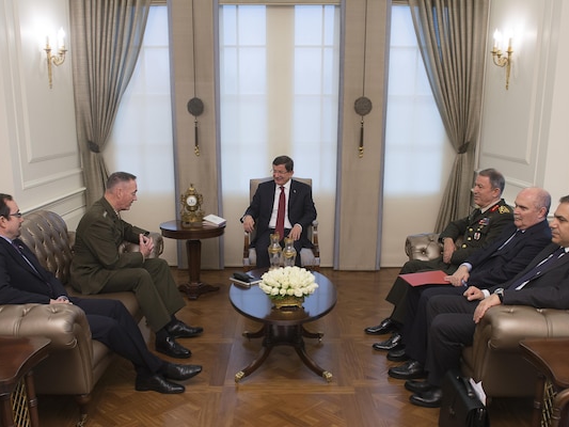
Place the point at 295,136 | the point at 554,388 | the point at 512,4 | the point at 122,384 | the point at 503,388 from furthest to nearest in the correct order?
1. the point at 295,136
2. the point at 512,4
3. the point at 122,384
4. the point at 503,388
5. the point at 554,388

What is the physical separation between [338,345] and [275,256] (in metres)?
0.80

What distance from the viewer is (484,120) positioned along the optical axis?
4936 millimetres

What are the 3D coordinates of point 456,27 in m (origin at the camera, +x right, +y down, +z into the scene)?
(1.63, -1.77, 4.77)

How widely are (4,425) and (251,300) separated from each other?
1.43m

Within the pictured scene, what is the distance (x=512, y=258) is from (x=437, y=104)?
2.44 meters

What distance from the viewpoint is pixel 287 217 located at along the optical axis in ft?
14.0

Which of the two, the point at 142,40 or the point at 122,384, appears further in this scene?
the point at 142,40

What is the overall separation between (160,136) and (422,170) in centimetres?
269

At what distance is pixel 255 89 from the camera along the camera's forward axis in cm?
500

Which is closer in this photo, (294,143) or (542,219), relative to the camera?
(542,219)

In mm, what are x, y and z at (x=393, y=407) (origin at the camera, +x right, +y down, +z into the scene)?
(605, 1077, 2790)

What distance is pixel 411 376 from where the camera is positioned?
3.07 m

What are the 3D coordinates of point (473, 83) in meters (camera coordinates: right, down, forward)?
(1.83, -1.26, 4.87)

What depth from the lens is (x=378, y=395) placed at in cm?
291

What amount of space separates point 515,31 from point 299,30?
1.94 meters

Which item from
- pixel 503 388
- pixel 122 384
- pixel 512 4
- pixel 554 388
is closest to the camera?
pixel 554 388

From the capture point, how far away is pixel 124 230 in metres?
3.71

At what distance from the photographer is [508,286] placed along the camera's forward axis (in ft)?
9.40

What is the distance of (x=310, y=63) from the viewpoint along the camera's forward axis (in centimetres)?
496

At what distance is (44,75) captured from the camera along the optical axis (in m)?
4.07

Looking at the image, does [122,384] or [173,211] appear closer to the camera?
[122,384]

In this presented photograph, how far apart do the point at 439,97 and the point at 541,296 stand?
2950 millimetres
